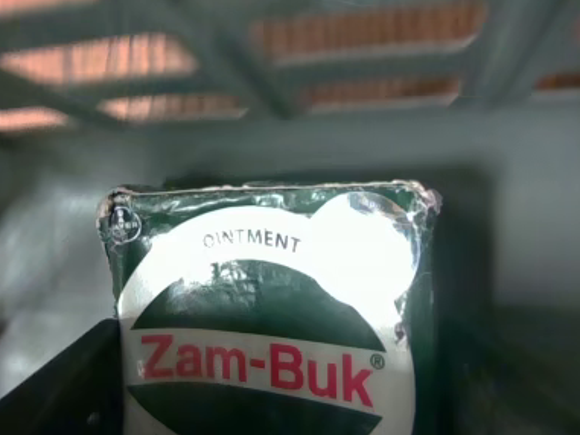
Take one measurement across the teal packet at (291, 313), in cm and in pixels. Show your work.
Actual size: about 5.5 cm
Edges: (118, 315), (433, 313)
Size in the image = sqrt((433 - 118)^2 + (315 - 313)^2) = 315 px
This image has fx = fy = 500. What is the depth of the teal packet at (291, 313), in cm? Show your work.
Depth = focal length * actual size / size in the image = 500 * 5.5 / 315 = 8.7 cm
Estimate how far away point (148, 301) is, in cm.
8.9
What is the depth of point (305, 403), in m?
0.081
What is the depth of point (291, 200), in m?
0.085
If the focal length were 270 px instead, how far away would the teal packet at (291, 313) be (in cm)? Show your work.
Depth = focal length * actual size / size in the image = 270 * 5.5 / 315 = 4.7 cm
